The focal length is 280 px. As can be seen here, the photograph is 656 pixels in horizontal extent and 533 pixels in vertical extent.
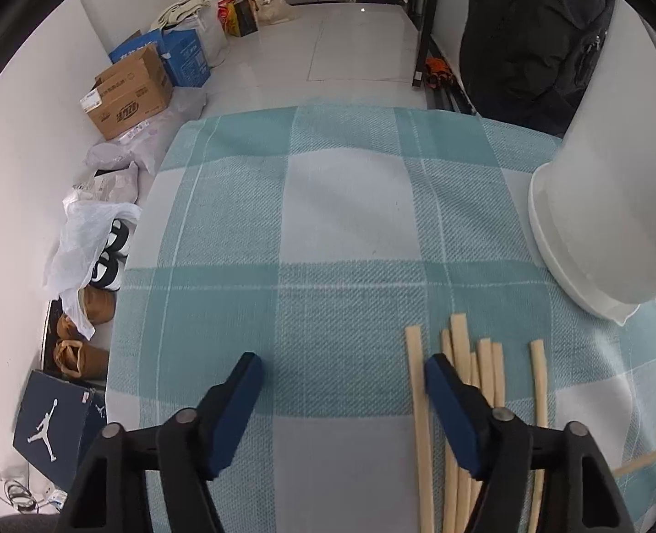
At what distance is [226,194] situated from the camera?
6.13 inches

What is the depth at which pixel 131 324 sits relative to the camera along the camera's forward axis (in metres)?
0.127

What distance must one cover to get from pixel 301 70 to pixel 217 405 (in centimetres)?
118.8

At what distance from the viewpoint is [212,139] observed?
6.99 inches

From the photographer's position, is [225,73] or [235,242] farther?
[225,73]

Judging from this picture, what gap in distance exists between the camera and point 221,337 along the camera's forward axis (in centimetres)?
12.4

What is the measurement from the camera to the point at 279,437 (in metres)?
0.105

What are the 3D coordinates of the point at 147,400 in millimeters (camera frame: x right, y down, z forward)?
(-94, 66, 111)

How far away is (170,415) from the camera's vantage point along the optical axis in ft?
0.355

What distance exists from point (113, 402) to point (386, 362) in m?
0.149

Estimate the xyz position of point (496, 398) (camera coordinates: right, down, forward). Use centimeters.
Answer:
(7.7, 5.9, 10.1)

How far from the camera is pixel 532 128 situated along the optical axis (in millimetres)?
309

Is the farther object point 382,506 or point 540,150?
point 540,150

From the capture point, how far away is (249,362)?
0.339ft

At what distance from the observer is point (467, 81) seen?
0.398 metres

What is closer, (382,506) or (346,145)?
(382,506)

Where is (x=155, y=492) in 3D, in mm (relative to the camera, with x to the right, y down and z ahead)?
(-93, 113, 89)

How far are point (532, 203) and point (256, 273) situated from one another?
6.23 inches

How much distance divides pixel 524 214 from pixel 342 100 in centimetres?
85.8

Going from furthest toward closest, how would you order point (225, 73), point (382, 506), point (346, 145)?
point (225, 73) > point (346, 145) > point (382, 506)

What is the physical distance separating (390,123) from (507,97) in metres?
0.303

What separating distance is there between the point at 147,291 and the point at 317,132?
143mm

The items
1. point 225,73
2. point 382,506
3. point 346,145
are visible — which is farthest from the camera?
point 225,73
